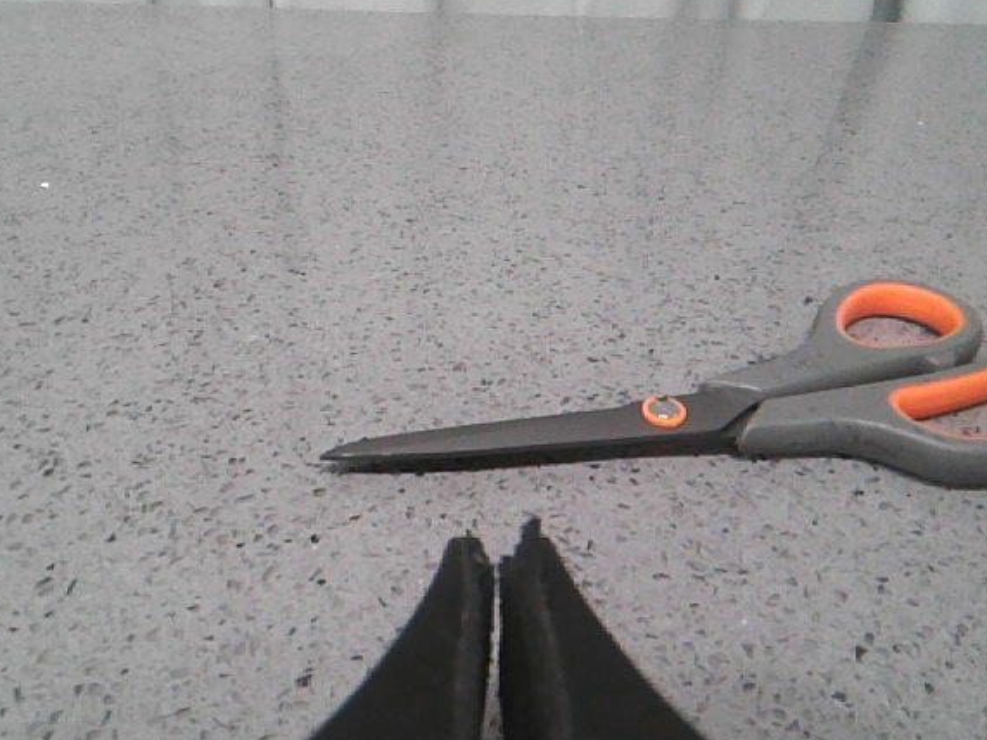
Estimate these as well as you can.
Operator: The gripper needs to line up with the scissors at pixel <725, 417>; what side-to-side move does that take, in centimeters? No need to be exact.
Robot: About 6 centimeters right.
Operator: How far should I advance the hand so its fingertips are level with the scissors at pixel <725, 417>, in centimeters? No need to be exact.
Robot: 9 centimeters or so.
